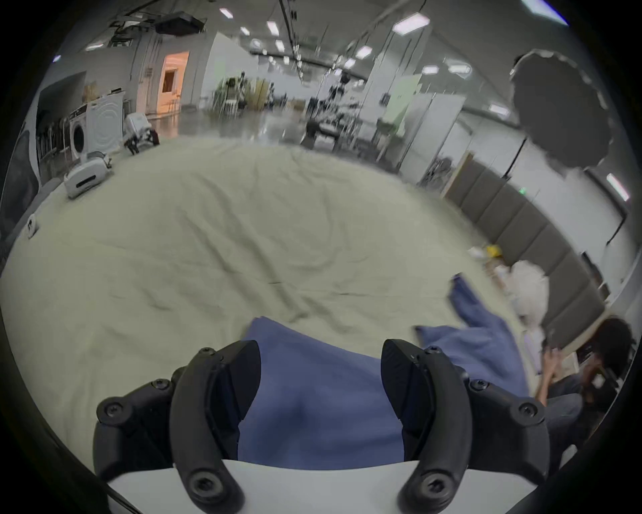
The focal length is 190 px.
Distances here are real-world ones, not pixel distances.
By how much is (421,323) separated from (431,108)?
362.5 centimetres

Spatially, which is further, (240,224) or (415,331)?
(240,224)

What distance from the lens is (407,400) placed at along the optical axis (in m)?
0.07

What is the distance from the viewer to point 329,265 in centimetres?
30.2

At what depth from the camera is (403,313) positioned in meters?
0.28

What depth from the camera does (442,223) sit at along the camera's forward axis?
0.66 meters

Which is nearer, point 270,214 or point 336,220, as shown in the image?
point 270,214

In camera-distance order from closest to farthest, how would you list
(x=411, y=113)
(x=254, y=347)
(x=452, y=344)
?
(x=254, y=347)
(x=452, y=344)
(x=411, y=113)

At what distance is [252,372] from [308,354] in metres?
0.11

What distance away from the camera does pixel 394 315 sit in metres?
0.27

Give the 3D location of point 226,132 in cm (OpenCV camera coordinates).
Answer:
(-159.3, -209.2, 247.3)

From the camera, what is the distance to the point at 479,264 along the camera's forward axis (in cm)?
52.9

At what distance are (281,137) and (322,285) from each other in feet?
11.50

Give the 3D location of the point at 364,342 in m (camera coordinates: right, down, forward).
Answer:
(0.055, 0.108, 0.223)

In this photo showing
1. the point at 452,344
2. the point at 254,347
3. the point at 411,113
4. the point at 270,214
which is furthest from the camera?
the point at 411,113

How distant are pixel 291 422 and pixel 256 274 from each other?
18.5 cm

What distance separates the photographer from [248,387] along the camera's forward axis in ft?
0.27

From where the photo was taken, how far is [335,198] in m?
0.49

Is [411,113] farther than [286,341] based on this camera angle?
Yes

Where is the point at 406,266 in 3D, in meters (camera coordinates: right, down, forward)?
(0.176, 0.018, 0.370)

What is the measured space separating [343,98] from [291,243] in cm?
401.2

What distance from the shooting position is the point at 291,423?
13.1 cm

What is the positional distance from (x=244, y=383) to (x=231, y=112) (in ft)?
18.86
